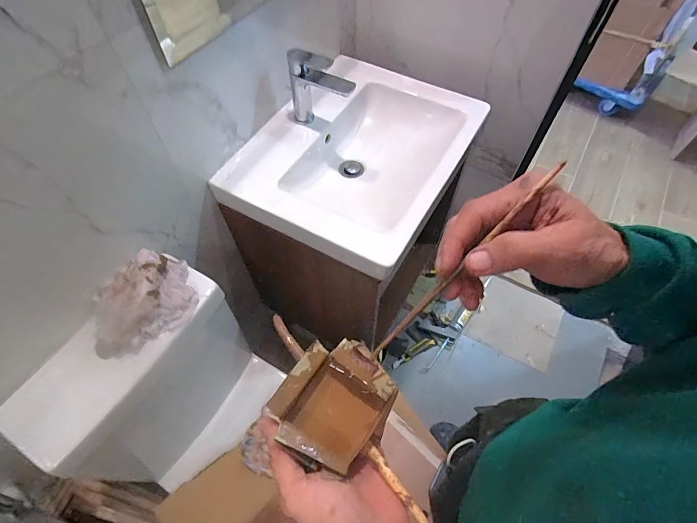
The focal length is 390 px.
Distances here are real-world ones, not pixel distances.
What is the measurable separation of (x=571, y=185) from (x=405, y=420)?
1821mm

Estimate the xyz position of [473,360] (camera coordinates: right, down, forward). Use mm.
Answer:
(488, 389, 1516)

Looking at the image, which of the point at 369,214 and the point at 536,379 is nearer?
the point at 369,214

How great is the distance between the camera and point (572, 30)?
2.971ft

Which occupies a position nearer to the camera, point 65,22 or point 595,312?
point 595,312

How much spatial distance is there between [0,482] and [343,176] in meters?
0.928

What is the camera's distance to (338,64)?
41.99 inches

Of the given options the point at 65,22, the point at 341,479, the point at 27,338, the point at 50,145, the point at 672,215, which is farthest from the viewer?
the point at 672,215

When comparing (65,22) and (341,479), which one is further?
(65,22)

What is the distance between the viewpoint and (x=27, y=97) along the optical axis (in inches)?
19.10

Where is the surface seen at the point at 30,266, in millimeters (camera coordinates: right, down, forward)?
(-483, 7, 589)

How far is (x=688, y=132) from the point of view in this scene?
2.012 m

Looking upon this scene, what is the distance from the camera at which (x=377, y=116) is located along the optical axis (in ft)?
3.196

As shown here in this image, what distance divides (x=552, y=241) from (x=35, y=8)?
0.605 meters

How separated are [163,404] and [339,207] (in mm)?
686

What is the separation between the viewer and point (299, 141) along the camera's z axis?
0.909 m

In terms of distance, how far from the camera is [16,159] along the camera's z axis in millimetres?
505

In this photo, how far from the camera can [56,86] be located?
1.654 ft

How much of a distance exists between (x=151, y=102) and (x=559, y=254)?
668 mm

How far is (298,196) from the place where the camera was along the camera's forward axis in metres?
0.847

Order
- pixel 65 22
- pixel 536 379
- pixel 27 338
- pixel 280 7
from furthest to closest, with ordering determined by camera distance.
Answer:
1. pixel 536 379
2. pixel 280 7
3. pixel 27 338
4. pixel 65 22

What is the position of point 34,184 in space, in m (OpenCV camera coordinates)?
(-0.434, -0.106, 0.536)

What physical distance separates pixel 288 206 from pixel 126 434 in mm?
687
